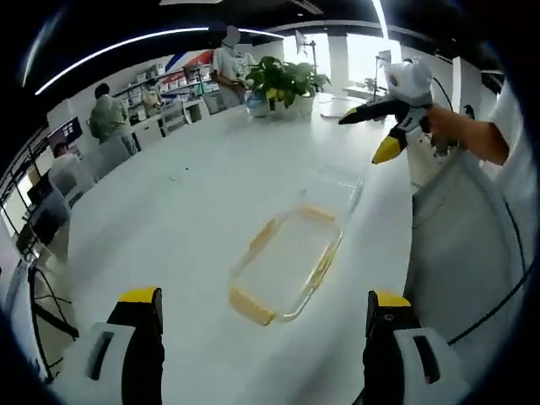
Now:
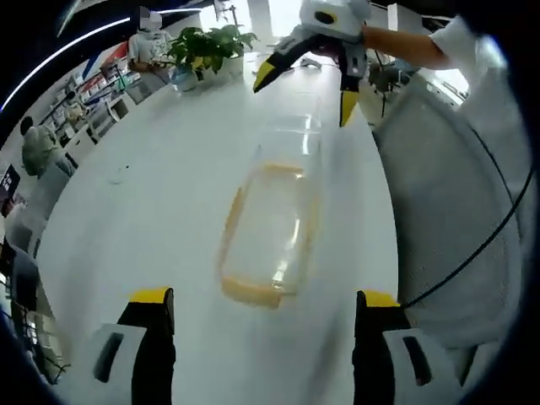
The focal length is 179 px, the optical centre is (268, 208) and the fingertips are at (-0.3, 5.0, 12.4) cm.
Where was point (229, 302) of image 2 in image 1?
[234, 313]
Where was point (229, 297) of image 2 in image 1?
[234, 309]
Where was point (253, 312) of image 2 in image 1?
[251, 327]
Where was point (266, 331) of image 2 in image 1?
[258, 347]
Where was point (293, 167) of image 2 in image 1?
[326, 214]
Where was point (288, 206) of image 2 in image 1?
[312, 245]
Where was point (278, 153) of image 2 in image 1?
[319, 199]
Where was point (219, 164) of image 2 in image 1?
[266, 193]
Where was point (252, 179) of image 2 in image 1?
[289, 215]
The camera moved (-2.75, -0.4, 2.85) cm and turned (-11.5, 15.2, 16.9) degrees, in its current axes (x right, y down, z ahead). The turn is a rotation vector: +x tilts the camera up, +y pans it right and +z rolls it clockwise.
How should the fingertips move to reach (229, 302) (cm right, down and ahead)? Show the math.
Same point in image 1: (234, 313)
Lens distortion: too large to triangulate
Depth by eye ≈ 18.3 cm
Right of the camera ≈ -4.4 cm
Down from the camera ≈ 10.8 cm
From the fingertips = (right, down, depth) − fingertips = (-4.4, 10.8, 18.3) − (-0.3, 5.0, 12.4) = (-4.1, 5.8, 5.9) cm
Between the fingers? no
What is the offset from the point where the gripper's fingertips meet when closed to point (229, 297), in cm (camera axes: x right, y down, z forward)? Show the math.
Same point in image 1: (234, 309)
Lens distortion: too large to triangulate
Depth by eye ≈ 18.6 cm
Right of the camera ≈ -4.5 cm
Down from the camera ≈ 10.3 cm
From the fingertips = (right, down, depth) − fingertips = (-4.5, 10.3, 18.6) − (-0.3, 5.0, 12.4) = (-4.2, 5.3, 6.2) cm
Between the fingers? no
